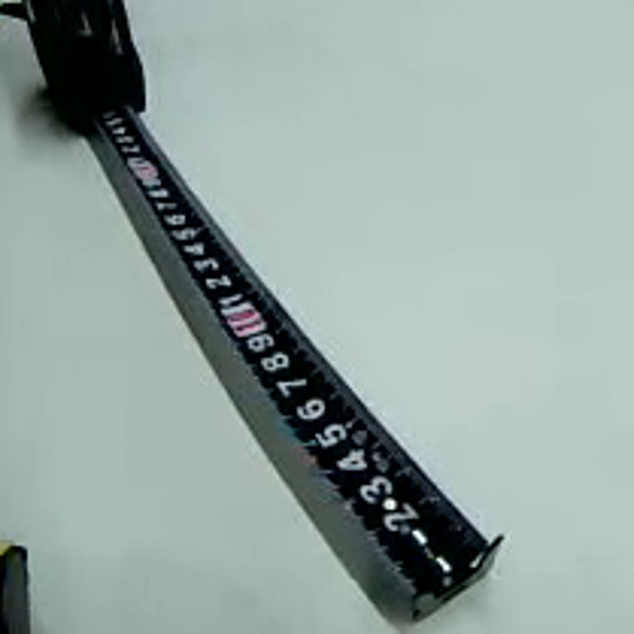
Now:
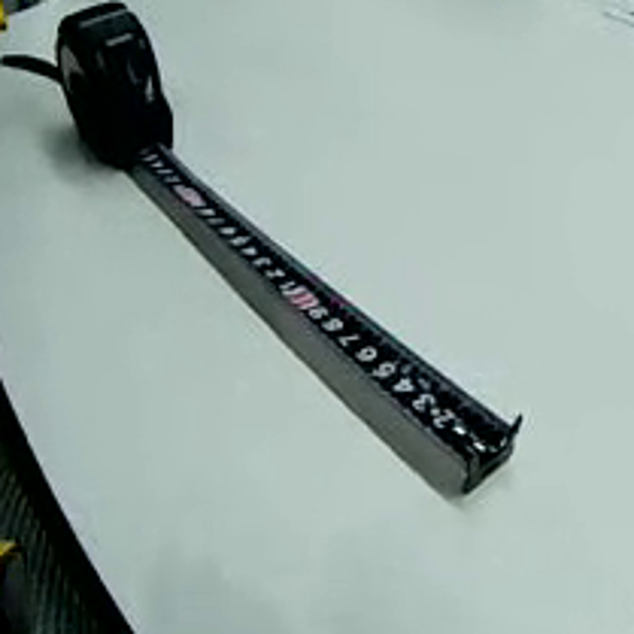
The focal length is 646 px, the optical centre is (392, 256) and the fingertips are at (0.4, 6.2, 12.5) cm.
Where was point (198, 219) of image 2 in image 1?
[147, 204]
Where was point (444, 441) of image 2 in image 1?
[393, 555]
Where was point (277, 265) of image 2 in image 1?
[225, 270]
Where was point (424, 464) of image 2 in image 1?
[370, 570]
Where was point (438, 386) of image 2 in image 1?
[399, 467]
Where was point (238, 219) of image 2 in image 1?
[192, 205]
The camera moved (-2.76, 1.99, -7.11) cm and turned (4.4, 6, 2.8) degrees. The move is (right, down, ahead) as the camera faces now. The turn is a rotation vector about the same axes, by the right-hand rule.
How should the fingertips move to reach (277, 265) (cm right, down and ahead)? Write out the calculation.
Match in image 1: (225, 270)
Lens distortion: small
Without the rotation = (225, 270) rotated by (-4.4, -6, -2.8) degrees = (152, 331)
Parallax in x = 152 - 277 = -125 px
Pixels from centre = 152 - 392 = -240 px
Depth = (focal length · move right - pixels from centre · move ahead) / parallax = (646 · (-2.76) - (-240) · (-7.11)) / (-125) = (-1782.96 - 1706.4) / (-125) = -3489.36 / (-125) = 27.9 cm
Right of the camera = (x - centre x) · depth / focal length = (277 - 392) · 27.9 / 646 = -5.0 cm
Down from the camera = (y - centre y) · depth / focal length = (265 - 256) · 27.9 / 646 = 0.4 cm
Offset = (right, down, depth) - fingertips = (-5.0, 0.4, 27.9) - (0.4, 6.2, 12.5) = (-5.4, -5.8, 15.4) cm
Between the fingers? no
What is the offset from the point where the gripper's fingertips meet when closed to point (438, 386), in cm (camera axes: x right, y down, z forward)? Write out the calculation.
Match in image 1: (399, 467)
Lens distortion: small
Without the rotation = (399, 467) rotated by (-4.4, -6, -2.8) degrees = (342, 525)
Parallax in y = 525 - 386 = 139 px
Pixels from centre = 525 - 256 = 269 px
Depth = (focal length · move down - pixels from centre · move ahead) / parallax = (646 · 1.99 - 269 · (-7.11)) / 139 = (1285.54 - (-1912.59)) / 139 = 3198.13 / 139 = 23.0 cm
Right of the camera = (x - centre x) · depth / focal length = (438 - 392) · 23.0 / 646 = 1.6 cm
Down from the camera = (y - centre y) · depth / focal length = (386 - 256) · 23.0 / 646 = 4.6 cm
Offset = (right, down, depth) - fingertips = (1.6, 4.6, 23.0) - (0.4, 6.2, 12.5) = (1.2, -1.6, 10.5) cm
Between the fingers? no
